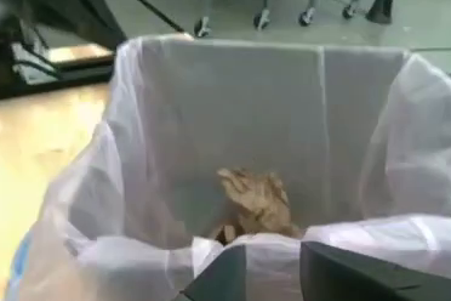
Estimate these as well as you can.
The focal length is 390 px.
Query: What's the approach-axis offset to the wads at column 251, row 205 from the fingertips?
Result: Something like 6.3 inches.
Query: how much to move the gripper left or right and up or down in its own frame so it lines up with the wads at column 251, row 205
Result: Shift 0.1 inches to the right and 2.1 inches down.
